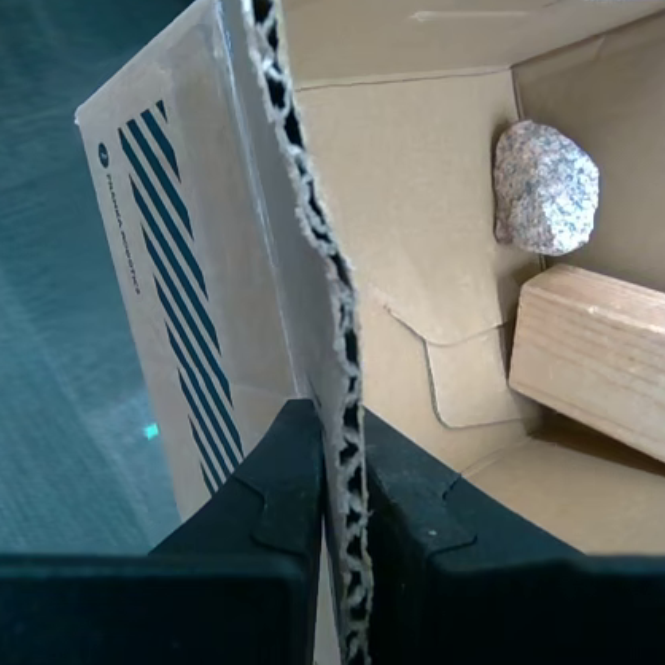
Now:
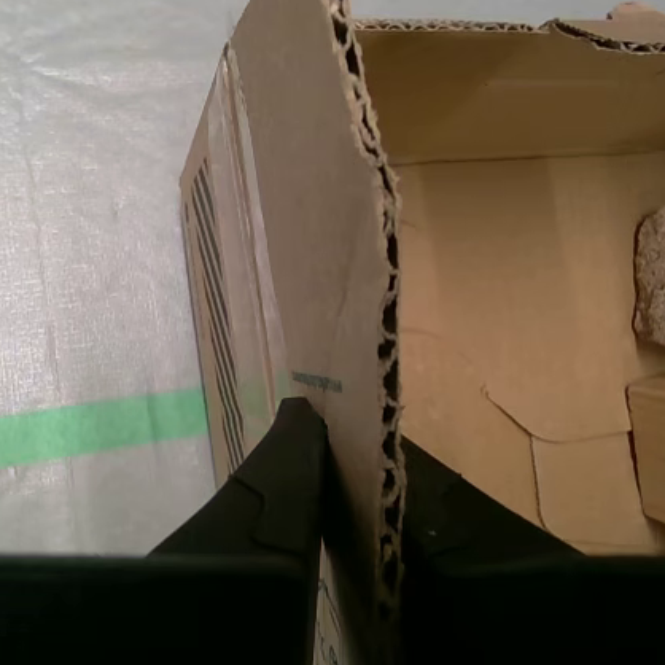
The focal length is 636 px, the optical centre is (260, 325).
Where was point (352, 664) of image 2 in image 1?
on the gripper
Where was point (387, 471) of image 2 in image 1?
on the gripper
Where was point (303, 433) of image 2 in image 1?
on the gripper
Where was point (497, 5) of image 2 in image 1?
out of view
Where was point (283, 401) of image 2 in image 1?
on the gripper
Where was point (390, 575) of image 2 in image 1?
on the gripper
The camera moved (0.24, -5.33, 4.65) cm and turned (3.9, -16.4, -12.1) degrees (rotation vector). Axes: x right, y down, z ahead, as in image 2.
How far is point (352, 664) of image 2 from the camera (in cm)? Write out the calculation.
In image 1: it moves with the camera, so can't triangulate
Depth by eye ~ 8.5 cm
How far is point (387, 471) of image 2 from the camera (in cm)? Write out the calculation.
In image 1: it moves with the camera, so can't triangulate
Depth by eye ~ 7.6 cm
